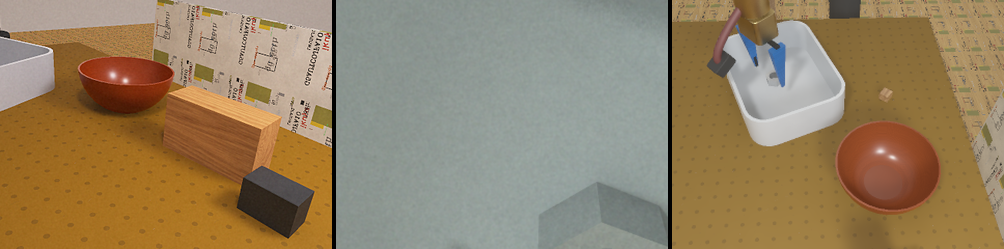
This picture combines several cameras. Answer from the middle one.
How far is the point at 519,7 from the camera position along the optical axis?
126mm

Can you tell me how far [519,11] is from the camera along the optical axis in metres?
0.127

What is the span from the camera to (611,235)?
134mm

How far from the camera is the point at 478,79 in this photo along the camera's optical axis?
136 millimetres

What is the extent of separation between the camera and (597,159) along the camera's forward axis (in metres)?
0.144

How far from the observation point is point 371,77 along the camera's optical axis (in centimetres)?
13.8

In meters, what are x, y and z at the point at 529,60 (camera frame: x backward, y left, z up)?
(-0.132, -0.006, 0.015)

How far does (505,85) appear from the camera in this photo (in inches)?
5.35

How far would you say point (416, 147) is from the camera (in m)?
0.146

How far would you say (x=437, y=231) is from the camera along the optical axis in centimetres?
15.9
